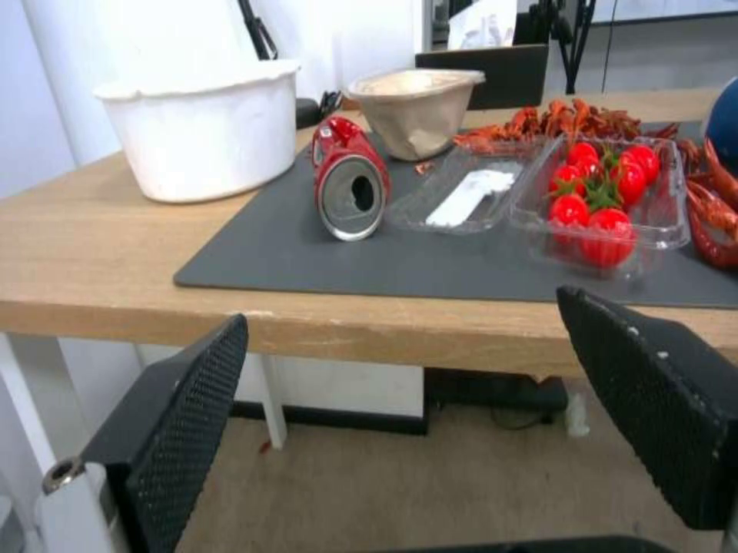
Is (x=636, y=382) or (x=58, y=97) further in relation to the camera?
(x=58, y=97)

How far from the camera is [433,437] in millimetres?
1145

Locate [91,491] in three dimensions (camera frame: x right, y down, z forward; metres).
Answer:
(-0.046, 0.027, 0.062)

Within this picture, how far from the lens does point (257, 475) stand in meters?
1.10

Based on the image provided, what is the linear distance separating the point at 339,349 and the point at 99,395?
1162 mm

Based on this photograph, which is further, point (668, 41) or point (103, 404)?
point (668, 41)

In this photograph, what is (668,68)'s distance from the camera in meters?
2.35

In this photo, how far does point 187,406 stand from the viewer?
0.08 meters

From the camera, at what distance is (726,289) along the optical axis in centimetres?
22.1

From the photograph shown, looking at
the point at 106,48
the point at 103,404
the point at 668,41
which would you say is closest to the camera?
the point at 106,48

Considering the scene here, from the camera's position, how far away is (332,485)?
1.06 m

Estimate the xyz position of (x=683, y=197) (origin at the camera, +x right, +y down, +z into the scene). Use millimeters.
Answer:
(209, -41, 245)

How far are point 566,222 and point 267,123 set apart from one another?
1.009ft

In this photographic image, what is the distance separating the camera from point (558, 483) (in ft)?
3.29

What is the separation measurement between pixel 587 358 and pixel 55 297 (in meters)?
0.35

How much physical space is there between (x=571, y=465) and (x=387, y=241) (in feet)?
3.31

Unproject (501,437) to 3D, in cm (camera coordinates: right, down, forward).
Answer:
(40.5, 35.6, 112.8)

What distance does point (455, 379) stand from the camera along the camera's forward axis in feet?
4.06

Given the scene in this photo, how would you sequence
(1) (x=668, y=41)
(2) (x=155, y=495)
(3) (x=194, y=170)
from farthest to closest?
(1) (x=668, y=41) > (3) (x=194, y=170) > (2) (x=155, y=495)

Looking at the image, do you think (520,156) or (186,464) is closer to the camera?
(186,464)

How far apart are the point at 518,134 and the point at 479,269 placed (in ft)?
0.73

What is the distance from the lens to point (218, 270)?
290 millimetres

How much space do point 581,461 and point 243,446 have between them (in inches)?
39.59
